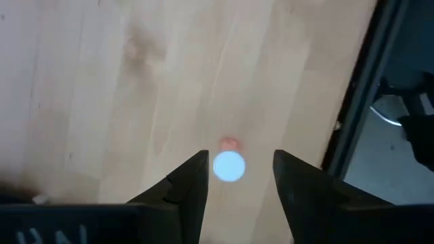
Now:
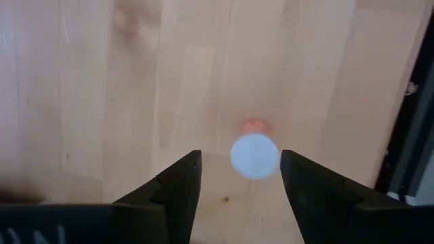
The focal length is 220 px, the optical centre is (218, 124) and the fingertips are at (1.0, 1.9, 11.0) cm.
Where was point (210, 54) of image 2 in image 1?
[201, 85]
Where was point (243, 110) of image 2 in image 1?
[221, 130]
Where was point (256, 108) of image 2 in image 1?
[231, 129]
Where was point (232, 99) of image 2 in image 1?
[214, 121]
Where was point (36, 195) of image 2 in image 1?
[33, 189]
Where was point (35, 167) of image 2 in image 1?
[37, 164]
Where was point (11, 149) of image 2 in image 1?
[15, 145]
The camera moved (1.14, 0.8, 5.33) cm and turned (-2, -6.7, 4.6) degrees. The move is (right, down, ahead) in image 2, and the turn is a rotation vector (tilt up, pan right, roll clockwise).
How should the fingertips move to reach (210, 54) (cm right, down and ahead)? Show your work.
In image 1: (201, 85)
Lens distortion: small
Without the rotation = (201, 85) rotated by (2, 6.7, -4.6) degrees = (223, 78)
Parallax in y = 78 − 54 = 24 px
Pixels from centre = 78 − 124 = -46 px
Depth = (focal length × move down − pixels from centre × move ahead) / parallax = (220 × 0.8 − (-46) × 5.33) / 24 = (176 − (-245.18)) / 24 = 421.18 / 24 = 17.5 cm
Right of the camera = (x − centre x) × depth / focal length = (210 − 218) × 17.5 / 220 = -0.6 cm
Down from the camera = (y − centre y) × depth / focal length = (54 − 124) × 17.5 / 220 = -5.6 cm
From the fingertips = (right, down, depth) − fingertips = (-0.6, -5.6, 17.5) − (1.0, 1.9, 11.0) = (-1.6, -7.5, 6.5) cm
Would closing now pinch that exact spot? no
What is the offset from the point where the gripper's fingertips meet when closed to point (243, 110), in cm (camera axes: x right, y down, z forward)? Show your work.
In image 1: (221, 130)
Lens distortion: small
Without the rotation = (221, 130) rotated by (2, 6.7, -4.6) degrees = (247, 121)
Parallax in y = 121 − 110 = 11 px
Pixels from centre = 121 − 124 = -3 px
Depth = (focal length × move down − pixels from centre × move ahead) / parallax = (220 × 0.8 − (-3) × 5.33) / 11 = (176 − (-15.99)) / 11 = 191.99 / 11 = 17.5 cm
Right of the camera = (x − centre x) × depth / focal length = (243 − 218) × 17.5 / 220 = 2.0 cm
Down from the camera = (y − centre y) × depth / focal length = (110 − 124) × 17.5 / 220 = -1.1 cm
From the fingertips = (right, down, depth) − fingertips = (2.0, -1.1, 17.5) − (1.0, 1.9, 11.0) = (1.0, -3.0, 6.5) cm
Would closing now pinch that exact spot? no
